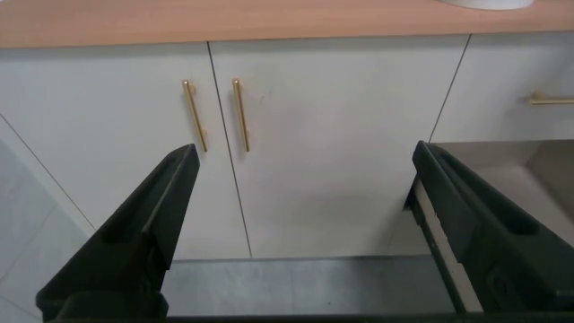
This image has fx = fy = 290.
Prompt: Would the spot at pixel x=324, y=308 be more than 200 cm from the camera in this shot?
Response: No

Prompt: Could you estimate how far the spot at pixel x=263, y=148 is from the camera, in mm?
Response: Roughly 586 mm.

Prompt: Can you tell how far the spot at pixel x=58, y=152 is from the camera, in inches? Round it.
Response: Approximately 23 in.

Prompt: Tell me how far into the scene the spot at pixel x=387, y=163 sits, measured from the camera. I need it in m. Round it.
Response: It's about 0.63 m away.

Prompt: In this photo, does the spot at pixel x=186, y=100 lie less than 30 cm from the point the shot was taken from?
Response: No

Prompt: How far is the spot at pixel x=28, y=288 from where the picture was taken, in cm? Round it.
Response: About 59 cm from the camera.

